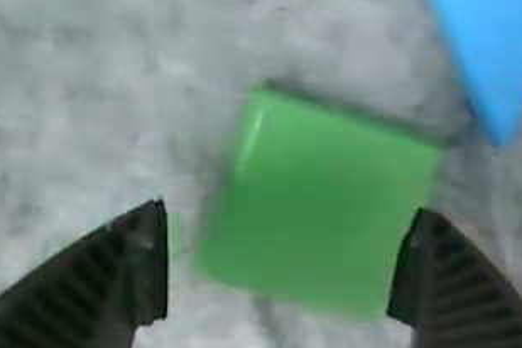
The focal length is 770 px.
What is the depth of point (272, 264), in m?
0.144
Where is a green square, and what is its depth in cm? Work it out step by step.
Location: (326, 188)
Endpoints: (284, 299), (349, 114)
Apparent span = √((349 − 284)² + (299 − 114)²) = 196 px
Real span ≈ 3.7 cm
Distance = focal length × real span ÷ apparent span = 770 × 3.7 ÷ 196 = 14.5 cm
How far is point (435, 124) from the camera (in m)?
0.143
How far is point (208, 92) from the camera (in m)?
0.142
